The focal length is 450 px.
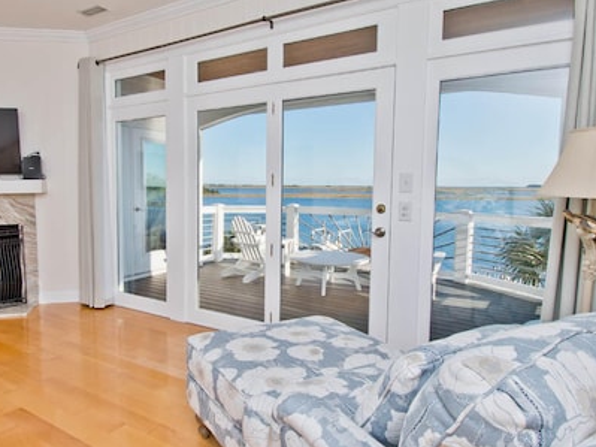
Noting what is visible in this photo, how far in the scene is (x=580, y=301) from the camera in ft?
7.57

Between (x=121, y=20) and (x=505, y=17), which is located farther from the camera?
(x=121, y=20)

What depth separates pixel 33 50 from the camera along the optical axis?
4.10 meters

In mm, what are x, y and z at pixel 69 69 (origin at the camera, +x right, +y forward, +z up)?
(-2295, 4217, 1541)

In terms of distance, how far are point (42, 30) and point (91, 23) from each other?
0.57 m

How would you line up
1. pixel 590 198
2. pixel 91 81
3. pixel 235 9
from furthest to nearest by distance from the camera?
pixel 91 81 → pixel 235 9 → pixel 590 198

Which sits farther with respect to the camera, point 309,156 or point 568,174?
point 309,156

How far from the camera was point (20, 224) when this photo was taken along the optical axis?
416 cm

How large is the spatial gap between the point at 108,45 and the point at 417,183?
320 centimetres

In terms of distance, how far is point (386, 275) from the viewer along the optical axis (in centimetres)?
296

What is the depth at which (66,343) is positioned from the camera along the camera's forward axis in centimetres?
328

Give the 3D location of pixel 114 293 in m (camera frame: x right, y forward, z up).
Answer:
(-1.86, 4.32, -0.71)

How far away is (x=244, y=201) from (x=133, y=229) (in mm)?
1392

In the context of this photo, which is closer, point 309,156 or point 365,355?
point 365,355

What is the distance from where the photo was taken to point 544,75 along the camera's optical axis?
254cm

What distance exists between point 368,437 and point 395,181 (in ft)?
6.28

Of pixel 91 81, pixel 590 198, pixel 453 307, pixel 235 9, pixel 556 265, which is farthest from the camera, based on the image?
pixel 91 81

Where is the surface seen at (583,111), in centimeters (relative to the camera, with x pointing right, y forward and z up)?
(131, 227, 52)

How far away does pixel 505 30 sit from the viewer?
8.49 feet

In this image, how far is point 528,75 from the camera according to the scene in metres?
2.58

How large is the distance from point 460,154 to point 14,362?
3.20m

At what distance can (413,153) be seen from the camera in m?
2.82

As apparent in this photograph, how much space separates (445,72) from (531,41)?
423mm
